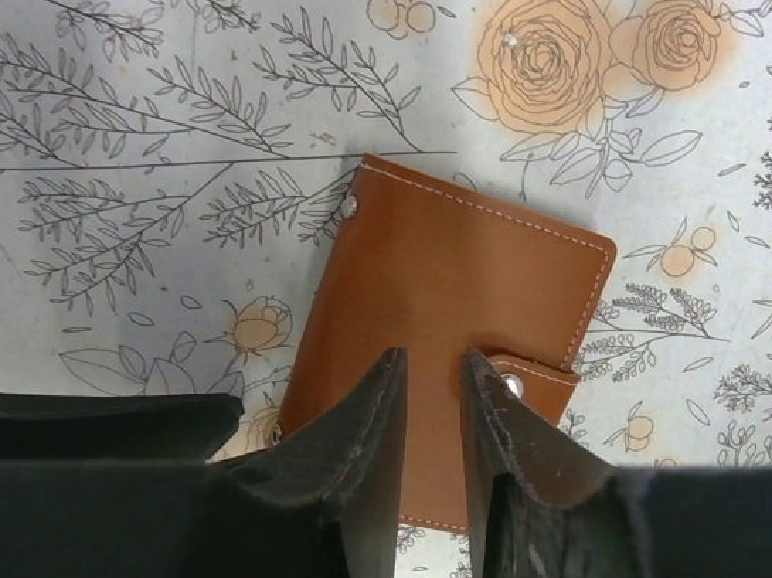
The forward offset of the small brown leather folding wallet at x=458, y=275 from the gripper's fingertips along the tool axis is 4cm.
